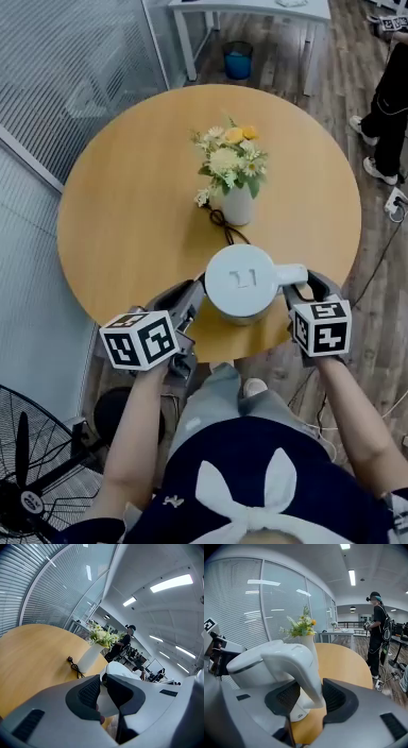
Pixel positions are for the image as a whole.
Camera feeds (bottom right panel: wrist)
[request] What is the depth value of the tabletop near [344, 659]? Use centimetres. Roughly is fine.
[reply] I'd say 41 cm.
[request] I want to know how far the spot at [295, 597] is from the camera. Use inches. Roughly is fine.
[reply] Roughly 39 in from the viewpoint.
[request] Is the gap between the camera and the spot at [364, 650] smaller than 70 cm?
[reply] Nope.
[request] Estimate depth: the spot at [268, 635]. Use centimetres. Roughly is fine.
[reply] Maybe 76 cm.
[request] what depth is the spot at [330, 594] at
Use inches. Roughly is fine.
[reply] It's 88 in away.
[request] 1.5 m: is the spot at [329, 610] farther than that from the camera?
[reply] Yep.
